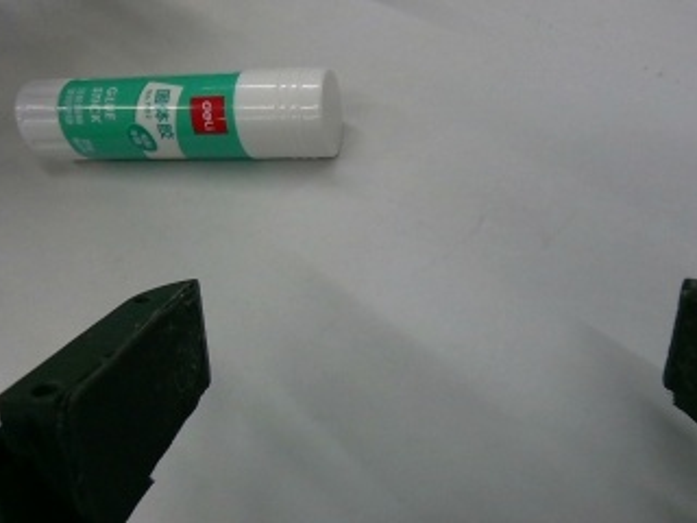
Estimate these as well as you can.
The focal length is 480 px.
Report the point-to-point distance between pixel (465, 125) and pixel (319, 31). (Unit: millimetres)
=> 75 millimetres
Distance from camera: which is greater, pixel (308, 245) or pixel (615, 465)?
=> Pixel (308, 245)
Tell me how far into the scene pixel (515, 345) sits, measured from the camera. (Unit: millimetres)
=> 111 millimetres
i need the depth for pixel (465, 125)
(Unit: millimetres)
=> 147 millimetres
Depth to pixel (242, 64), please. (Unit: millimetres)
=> 181 millimetres
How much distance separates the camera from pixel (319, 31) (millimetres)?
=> 183 millimetres
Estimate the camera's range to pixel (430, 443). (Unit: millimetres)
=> 104 millimetres
